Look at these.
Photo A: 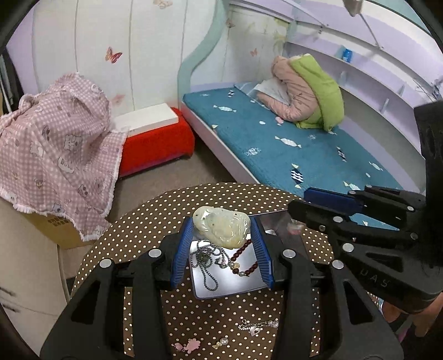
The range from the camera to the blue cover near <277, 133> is 1023 mm.
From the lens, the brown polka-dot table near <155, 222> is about 260 mm away.
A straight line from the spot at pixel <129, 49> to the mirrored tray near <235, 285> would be 1351 mm long.
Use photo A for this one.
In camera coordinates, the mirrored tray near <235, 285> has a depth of 206 mm.
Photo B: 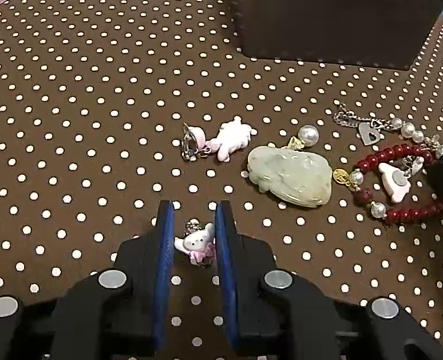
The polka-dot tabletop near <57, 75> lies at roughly 183 mm from the camera.
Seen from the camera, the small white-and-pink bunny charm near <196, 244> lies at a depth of 125 mm.
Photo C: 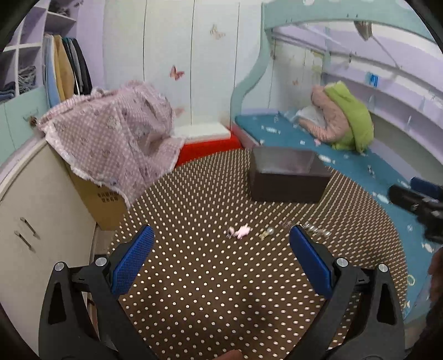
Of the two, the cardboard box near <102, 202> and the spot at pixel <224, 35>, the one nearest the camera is the cardboard box near <102, 202>.
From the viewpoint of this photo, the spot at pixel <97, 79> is 908 mm away.
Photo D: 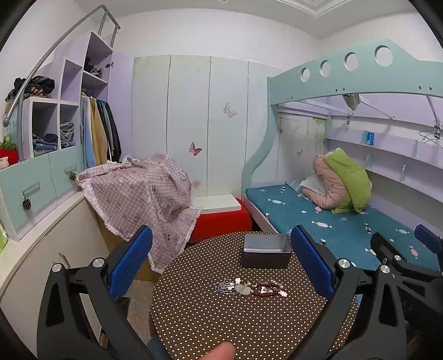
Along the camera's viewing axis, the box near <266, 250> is 447 mm out.
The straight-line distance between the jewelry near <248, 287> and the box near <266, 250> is 119 mm.
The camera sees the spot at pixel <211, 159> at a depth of 1706 mm.
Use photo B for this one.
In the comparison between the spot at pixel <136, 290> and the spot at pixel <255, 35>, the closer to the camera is the spot at pixel <136, 290>.
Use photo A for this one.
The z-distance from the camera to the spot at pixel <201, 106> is 1152 mm.
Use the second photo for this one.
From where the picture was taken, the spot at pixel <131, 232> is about 145 mm away.
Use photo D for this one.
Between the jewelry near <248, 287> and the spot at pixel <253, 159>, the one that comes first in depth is the jewelry near <248, 287>.
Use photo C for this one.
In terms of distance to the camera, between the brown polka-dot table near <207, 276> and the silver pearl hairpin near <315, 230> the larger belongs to the silver pearl hairpin.
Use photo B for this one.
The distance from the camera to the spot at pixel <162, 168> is 164 mm.
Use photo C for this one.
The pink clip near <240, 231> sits 239 mm from the camera.
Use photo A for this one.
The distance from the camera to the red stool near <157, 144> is 1099 mm.
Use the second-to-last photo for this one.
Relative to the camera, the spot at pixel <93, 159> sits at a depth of 648 mm.
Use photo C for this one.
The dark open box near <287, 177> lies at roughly 264 mm from the camera.
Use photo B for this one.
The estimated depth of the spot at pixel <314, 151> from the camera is 184 mm.
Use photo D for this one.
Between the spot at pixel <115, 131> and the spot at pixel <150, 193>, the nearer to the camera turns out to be the spot at pixel <150, 193>.
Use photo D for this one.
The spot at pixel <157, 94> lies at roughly 1399 mm from the camera.
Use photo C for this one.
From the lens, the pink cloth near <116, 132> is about 627 mm away.
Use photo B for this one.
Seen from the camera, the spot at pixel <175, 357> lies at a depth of 122 mm.
